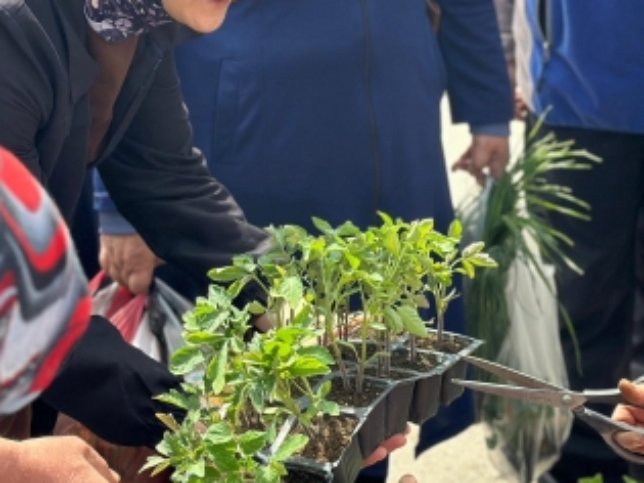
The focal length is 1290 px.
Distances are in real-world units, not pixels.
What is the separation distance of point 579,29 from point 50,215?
7.94 ft

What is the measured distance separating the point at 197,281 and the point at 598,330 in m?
1.44

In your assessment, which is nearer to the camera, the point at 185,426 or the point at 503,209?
the point at 185,426

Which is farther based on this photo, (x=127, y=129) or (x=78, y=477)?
(x=127, y=129)

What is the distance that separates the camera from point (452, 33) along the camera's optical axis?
9.71ft

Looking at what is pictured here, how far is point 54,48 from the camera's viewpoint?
5.66 feet

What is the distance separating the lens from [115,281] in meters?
2.39

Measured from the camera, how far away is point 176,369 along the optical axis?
1562 mm

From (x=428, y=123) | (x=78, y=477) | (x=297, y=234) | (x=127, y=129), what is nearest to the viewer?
(x=78, y=477)

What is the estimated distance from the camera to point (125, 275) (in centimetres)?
234

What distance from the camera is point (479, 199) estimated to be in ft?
9.81

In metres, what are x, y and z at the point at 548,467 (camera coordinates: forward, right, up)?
(3.15, 0.56, -0.55)

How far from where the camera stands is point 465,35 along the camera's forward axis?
9.71 ft

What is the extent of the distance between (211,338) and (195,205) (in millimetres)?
559

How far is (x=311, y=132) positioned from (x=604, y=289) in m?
1.04

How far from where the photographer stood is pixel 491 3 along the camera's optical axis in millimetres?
2966

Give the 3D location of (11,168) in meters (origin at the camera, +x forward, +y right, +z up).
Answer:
(0.87, -0.21, 0.05)

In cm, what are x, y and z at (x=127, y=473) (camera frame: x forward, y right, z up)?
(191, -28, -34)

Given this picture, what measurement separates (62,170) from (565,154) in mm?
1504

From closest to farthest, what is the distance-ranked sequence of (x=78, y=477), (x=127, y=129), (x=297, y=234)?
(x=78, y=477), (x=297, y=234), (x=127, y=129)

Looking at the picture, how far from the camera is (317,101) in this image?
2.56 metres

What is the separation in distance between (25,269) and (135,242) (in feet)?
4.86

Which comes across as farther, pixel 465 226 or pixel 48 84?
pixel 465 226
